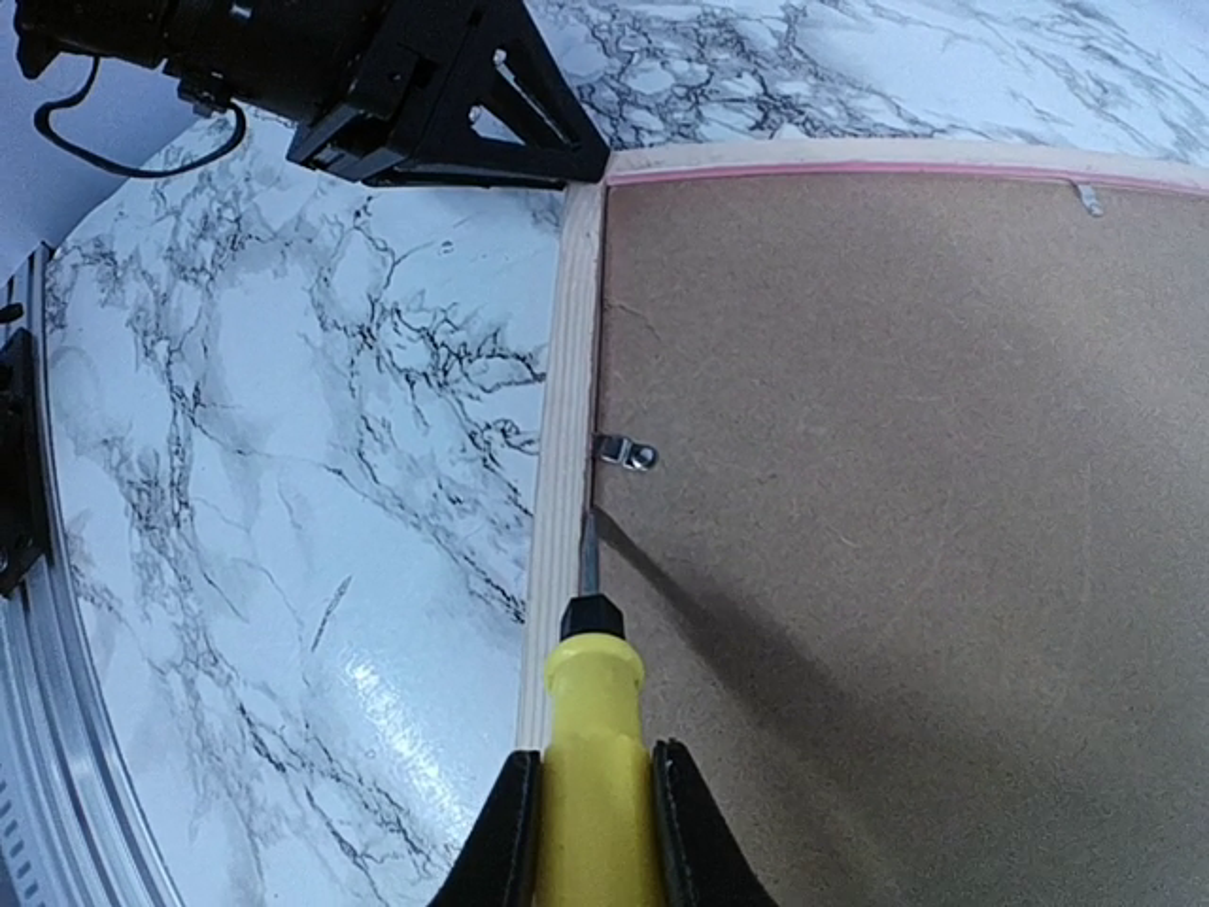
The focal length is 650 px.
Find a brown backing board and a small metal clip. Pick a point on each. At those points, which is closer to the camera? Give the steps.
Brown backing board: at (909, 565), depth ≈ 15.8 cm
Small metal clip: at (624, 452), depth ≈ 18.9 cm
Comparison: 15.8 < 18.9
Closer to the camera: brown backing board
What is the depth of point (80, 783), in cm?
19.3
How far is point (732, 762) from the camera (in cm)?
14.9
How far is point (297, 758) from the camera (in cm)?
18.1
